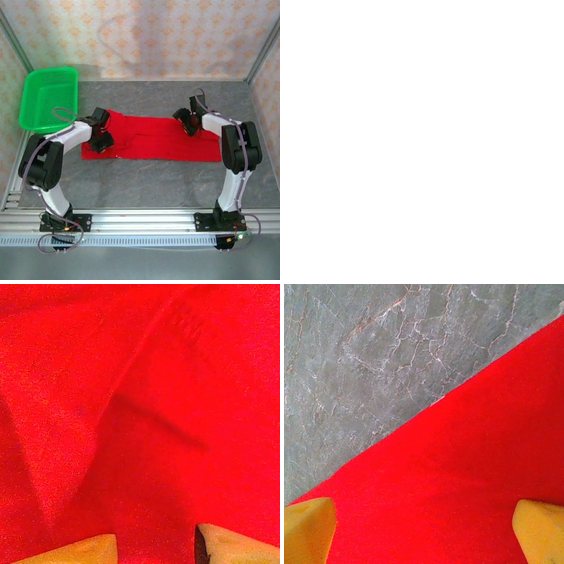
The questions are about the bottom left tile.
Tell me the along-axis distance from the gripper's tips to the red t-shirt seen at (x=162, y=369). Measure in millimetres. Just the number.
21

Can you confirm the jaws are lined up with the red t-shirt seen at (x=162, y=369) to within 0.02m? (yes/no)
No.

